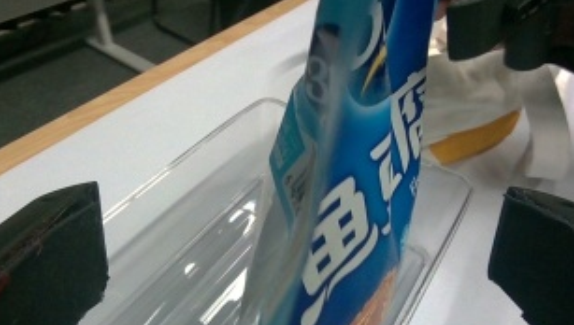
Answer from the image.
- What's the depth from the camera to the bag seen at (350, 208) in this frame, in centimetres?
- It's about 12.8 cm away.
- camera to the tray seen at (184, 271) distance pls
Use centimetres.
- 28.2 cm or so.
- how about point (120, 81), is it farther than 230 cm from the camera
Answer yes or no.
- No.
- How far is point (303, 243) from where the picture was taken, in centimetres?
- It's roughly 11.9 cm from the lens.
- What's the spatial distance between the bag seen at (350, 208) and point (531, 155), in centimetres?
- Straight line: 24.8 cm.
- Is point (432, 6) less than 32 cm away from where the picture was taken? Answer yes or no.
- Yes.
